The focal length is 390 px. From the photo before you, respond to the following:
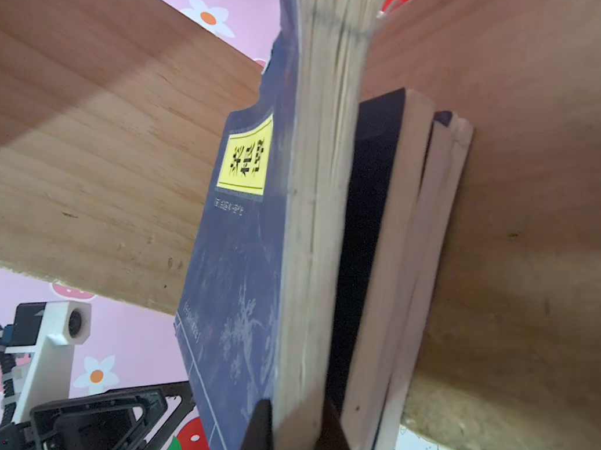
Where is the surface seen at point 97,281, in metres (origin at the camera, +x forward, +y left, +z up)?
(0.250, 0.130, -0.033)

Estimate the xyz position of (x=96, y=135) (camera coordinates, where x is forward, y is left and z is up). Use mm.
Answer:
(253, 135, 55)

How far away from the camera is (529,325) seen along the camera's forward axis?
0.11 meters

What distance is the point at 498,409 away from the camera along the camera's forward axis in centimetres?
11.4

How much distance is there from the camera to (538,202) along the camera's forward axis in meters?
0.12

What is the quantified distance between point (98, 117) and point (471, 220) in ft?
0.77

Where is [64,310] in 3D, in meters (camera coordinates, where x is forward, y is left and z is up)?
(0.288, 0.174, -0.058)

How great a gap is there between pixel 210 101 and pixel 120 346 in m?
0.49

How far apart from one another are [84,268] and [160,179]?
73 millimetres

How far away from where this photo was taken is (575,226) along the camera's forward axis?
0.366ft

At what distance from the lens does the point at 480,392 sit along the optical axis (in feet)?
0.39

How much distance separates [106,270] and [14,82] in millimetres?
119

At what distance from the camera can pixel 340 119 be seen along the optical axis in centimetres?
8.4

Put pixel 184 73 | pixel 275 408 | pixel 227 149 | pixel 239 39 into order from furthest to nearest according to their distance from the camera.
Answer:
pixel 239 39, pixel 184 73, pixel 227 149, pixel 275 408

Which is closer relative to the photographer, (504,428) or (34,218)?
(504,428)

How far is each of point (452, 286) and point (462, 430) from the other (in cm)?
4.1

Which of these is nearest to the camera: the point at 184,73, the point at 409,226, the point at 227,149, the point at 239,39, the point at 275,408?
the point at 275,408

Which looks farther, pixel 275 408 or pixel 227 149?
pixel 227 149

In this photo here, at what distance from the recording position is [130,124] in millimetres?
265

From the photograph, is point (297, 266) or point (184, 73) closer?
point (297, 266)

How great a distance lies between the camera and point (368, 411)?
0.13 meters

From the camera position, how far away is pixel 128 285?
261mm

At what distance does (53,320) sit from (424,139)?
11.18 inches
